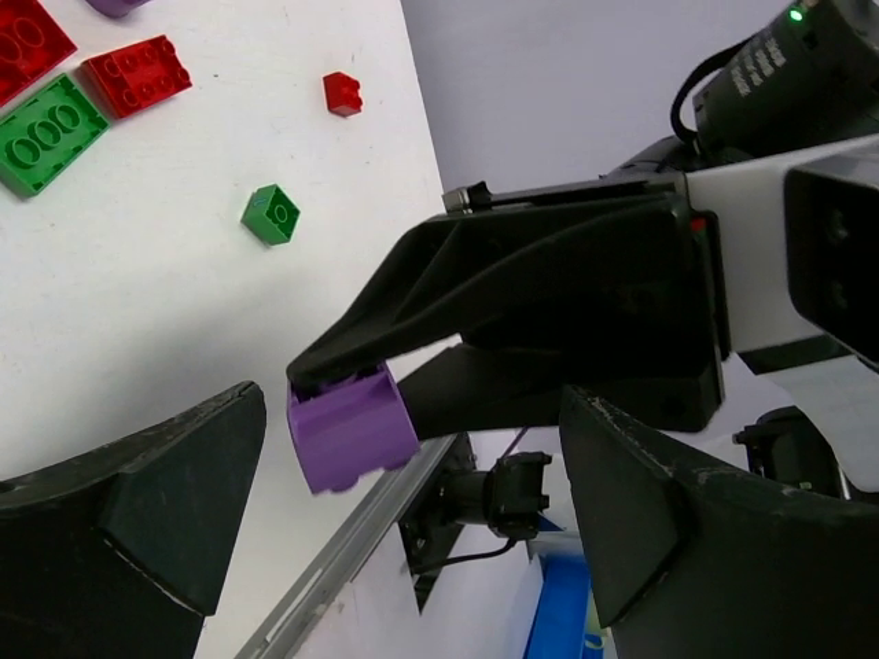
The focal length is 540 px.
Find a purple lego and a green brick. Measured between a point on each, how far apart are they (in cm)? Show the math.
Purple lego: at (352, 431), depth ≈ 14.5 cm
Green brick: at (269, 216), depth ≈ 40.0 cm
Gap in the image plane ≈ 15.0 cm
Depth gap = 40.0 − 14.5 = 25.5 cm
Total distance = √(gap in the image plane² + depth gap²) = √(15.0² + 25.5²) = 29.6 cm
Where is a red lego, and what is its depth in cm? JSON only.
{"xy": [142, 74], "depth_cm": 31.1}
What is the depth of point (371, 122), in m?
0.588
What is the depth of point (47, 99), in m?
0.273
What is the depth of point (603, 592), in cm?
11.0
